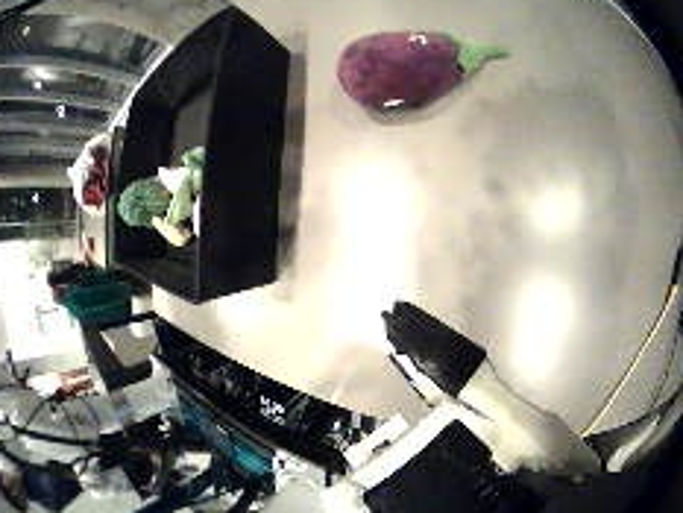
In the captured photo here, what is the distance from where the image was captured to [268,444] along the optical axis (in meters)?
0.285

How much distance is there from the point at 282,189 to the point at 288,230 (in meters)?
0.062

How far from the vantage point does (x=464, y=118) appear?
0.687ft

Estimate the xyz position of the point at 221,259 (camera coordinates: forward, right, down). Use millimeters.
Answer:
(217, -130, 3)

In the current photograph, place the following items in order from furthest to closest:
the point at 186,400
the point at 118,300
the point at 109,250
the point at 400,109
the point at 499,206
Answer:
the point at 118,300 > the point at 109,250 > the point at 186,400 > the point at 400,109 > the point at 499,206

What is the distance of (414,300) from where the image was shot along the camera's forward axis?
24.9 centimetres

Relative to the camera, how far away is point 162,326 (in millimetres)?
1132

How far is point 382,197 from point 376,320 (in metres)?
0.148

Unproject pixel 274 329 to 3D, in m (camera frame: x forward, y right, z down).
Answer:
(0.333, -0.106, 0.119)

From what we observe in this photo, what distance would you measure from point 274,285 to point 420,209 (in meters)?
0.231

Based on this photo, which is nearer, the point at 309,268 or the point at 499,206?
the point at 499,206

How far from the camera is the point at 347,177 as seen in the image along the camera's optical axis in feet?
0.884

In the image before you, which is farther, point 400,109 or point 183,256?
point 183,256

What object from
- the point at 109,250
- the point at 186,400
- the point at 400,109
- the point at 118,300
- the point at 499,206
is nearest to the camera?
the point at 499,206

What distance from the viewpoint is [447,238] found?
0.758 feet

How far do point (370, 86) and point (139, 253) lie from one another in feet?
1.832

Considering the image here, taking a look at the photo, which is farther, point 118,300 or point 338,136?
point 118,300

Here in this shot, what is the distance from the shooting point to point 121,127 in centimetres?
85.9

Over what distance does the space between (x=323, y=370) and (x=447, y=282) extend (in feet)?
0.682

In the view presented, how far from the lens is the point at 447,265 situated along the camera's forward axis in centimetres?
23.3

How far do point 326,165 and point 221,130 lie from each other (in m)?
0.138

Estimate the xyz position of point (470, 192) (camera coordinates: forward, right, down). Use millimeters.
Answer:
(217, 139, -68)

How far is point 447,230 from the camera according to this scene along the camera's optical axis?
9.07 inches
